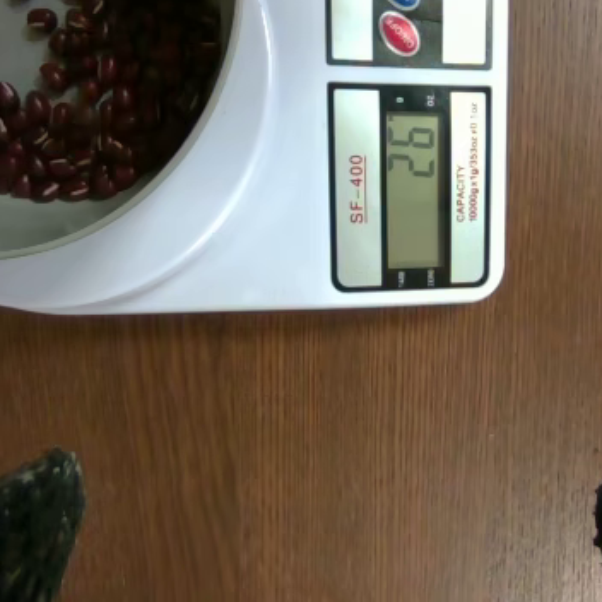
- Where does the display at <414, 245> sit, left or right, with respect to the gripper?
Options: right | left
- right
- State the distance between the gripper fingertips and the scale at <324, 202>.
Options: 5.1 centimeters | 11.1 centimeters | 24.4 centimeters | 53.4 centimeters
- 11.1 centimeters
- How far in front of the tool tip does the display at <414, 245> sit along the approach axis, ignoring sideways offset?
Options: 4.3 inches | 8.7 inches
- 4.3 inches
